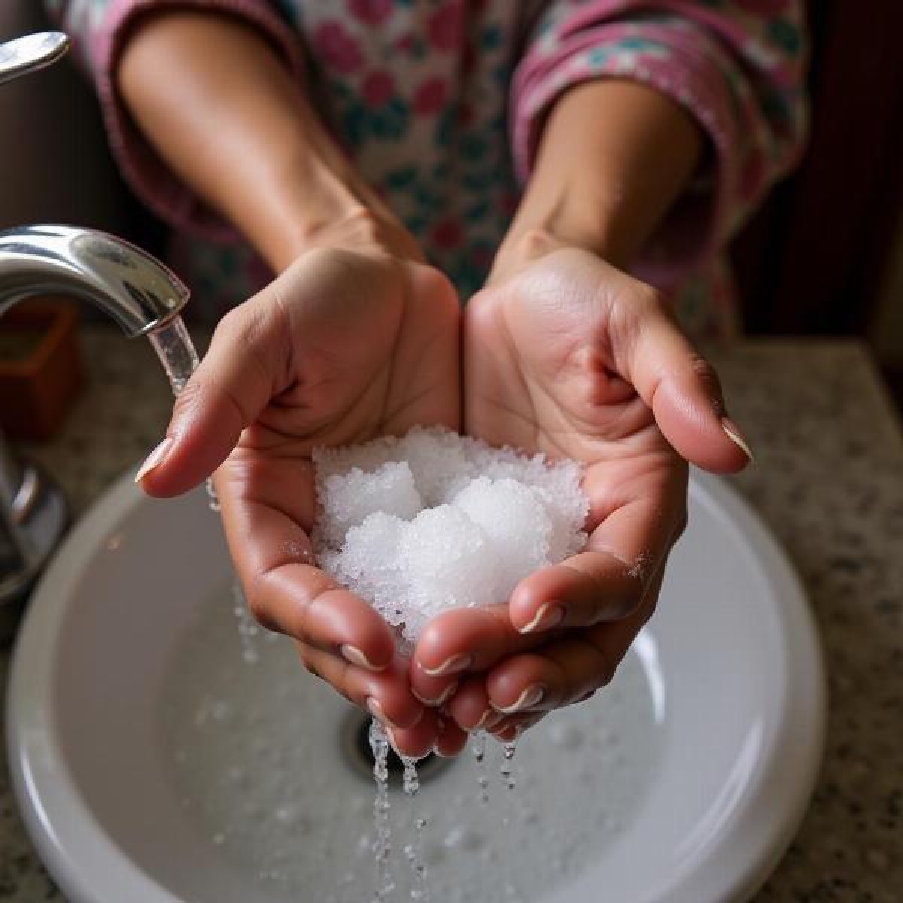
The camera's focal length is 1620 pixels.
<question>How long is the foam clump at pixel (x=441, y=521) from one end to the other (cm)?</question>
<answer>9.0</answer>
